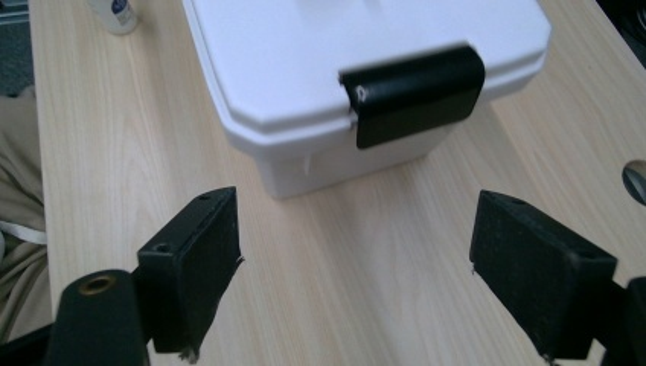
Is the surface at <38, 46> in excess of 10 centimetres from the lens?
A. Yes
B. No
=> A. Yes
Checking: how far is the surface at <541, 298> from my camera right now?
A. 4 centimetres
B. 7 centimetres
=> B. 7 centimetres
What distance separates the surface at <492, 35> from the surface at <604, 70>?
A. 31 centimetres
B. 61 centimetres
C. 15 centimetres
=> A. 31 centimetres
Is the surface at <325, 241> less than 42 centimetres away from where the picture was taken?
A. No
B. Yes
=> B. Yes
